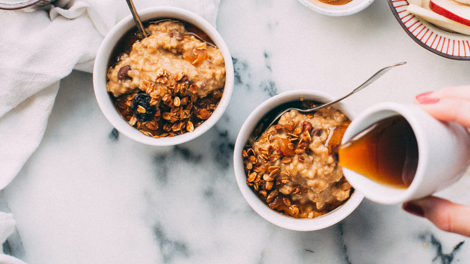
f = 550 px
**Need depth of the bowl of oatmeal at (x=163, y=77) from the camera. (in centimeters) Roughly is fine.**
39

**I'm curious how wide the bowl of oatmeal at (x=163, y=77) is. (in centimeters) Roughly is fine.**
10

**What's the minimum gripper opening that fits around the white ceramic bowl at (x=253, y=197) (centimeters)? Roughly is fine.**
10

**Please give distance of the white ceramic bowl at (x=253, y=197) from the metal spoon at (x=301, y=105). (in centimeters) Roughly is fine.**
8

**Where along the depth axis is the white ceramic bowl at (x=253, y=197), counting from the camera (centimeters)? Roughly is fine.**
40

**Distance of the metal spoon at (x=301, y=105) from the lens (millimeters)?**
412

